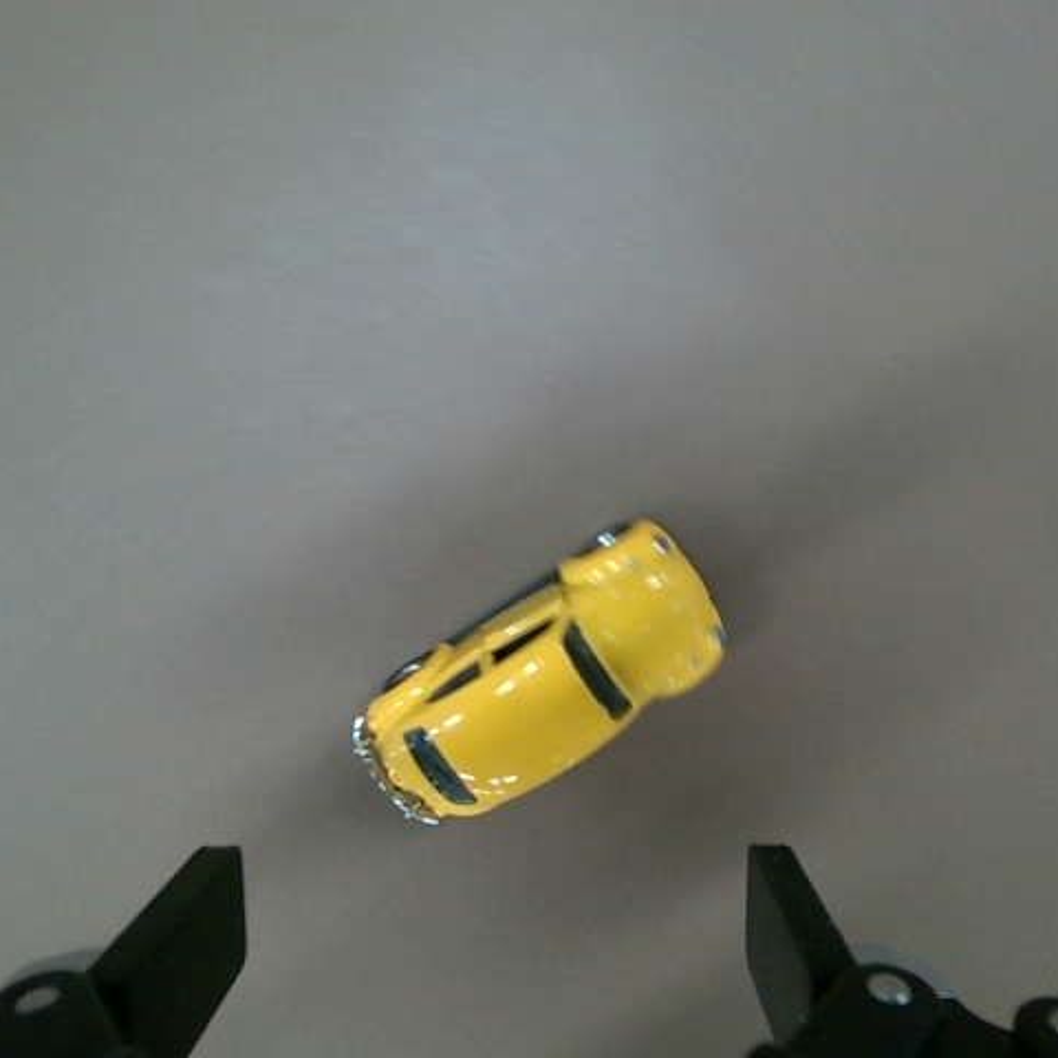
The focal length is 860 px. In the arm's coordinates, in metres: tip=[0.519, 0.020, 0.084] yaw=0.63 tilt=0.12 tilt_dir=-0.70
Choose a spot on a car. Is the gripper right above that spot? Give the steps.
Car: pixel (541, 671)
Spot straight below the gripper: (504, 727)
Gap right in the picture ≈ 0.011 m
Gap up in the picture ≈ 0.015 m
Picture right, in the arm's axes = (cos(yaw), sin(yaw)) = (cos(0.63), sin(0.63)) = (0.808, 0.589)
Picture up, in the arm's axes = (-sin(yaw), cos(yaw)) = (-0.589, 0.808)
Move = gap right × picture right + gap up × picture up = 0.011 × (0.808, 0.589) + 0.015 × (-0.589, 0.808) = (0.000, 0.019) m
Target = tip + move = (0.519, 0.020) + (0.000, 0.019) = (0.519, 0.039) m
Length of the move = √(0.000² + 0.019²) = 0.019 m
Lined up (within 0.02 m)? 0.019 < 0.02, so yes
